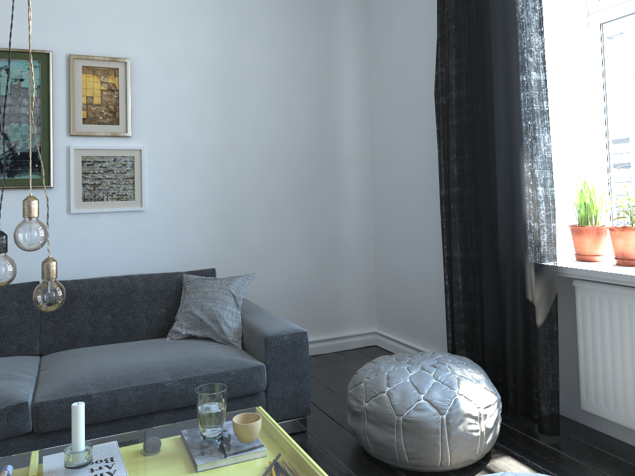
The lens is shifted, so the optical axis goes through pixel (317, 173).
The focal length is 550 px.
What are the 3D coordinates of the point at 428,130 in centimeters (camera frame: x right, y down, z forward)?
(71, -27, 352)

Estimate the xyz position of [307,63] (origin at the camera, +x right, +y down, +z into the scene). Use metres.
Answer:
(-0.07, -0.80, 3.99)

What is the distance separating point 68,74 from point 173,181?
90cm

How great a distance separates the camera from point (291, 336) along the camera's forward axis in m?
2.60

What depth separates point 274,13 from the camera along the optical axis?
3.90 m

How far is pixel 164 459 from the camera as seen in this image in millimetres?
10352

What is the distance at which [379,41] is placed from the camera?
405cm

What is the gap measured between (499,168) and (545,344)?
0.85m

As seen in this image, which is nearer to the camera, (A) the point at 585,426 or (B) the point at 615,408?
(B) the point at 615,408

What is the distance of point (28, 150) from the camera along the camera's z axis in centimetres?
319

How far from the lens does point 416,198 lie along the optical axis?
364 centimetres

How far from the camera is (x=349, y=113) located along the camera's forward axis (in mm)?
4113

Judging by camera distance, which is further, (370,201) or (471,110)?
(370,201)

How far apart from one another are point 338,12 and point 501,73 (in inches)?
68.7

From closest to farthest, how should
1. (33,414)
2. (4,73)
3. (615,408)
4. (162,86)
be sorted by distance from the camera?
1. (33,414)
2. (615,408)
3. (4,73)
4. (162,86)

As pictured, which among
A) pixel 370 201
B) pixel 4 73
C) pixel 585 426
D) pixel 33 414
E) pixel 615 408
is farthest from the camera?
pixel 370 201

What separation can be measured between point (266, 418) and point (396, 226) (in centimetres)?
875

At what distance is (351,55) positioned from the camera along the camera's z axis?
4147mm

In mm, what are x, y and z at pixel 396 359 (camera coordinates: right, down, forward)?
(375, 884, 2590)

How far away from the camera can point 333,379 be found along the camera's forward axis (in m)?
3.35

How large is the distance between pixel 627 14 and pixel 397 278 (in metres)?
2.14

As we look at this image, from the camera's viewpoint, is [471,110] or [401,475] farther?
[471,110]

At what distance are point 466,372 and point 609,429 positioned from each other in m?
0.74
